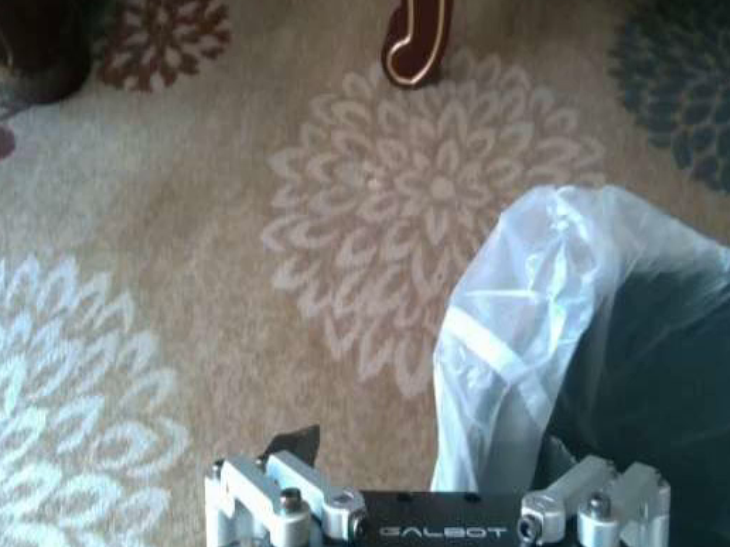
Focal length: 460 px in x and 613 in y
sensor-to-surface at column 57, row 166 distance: 67.7 cm
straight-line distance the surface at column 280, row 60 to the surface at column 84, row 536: 55.4 cm
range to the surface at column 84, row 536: 45.7 cm
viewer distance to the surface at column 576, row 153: 62.5 cm
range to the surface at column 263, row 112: 70.4 cm
